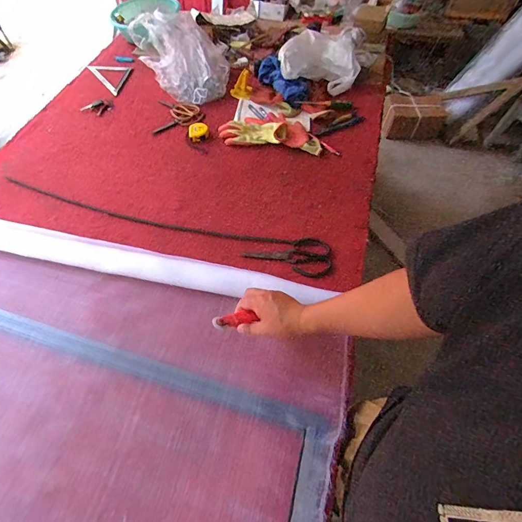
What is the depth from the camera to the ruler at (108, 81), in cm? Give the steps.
Edges: (86, 68), (133, 71)
Actual size parallel to the image plane ≈ 19.9 cm
Size in pixels = √((133 − 86)² + (71 − 68)²) = 47 px
Focal length ≈ 350 px
Distance = focal length × actual size ÷ size in pixels = 350 × 19.9 ÷ 47 = 148.2 cm
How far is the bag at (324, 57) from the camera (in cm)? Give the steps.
Edges: (279, 63), (359, 63)
Actual size parallel to the image plane ≈ 29.4 cm
Size in pixels = 359 − 279 = 80 px
Distance = focal length × actual size ÷ size in pixels = 350 × 29.4 ÷ 80 = 128.6 cm
